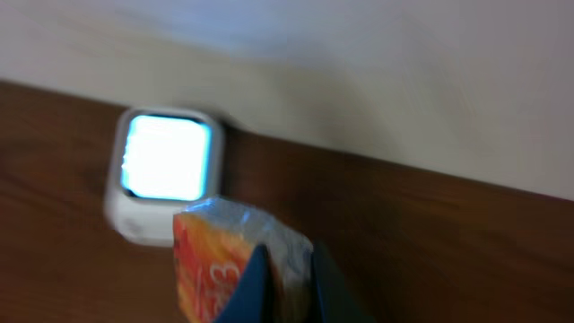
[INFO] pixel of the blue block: blue block not visible
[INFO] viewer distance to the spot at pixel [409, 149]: 0.33m
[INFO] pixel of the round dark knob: not found
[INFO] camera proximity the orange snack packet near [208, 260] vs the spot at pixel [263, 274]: the spot at pixel [263, 274]
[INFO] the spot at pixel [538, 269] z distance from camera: 0.35m
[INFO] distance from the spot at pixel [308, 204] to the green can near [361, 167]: not found
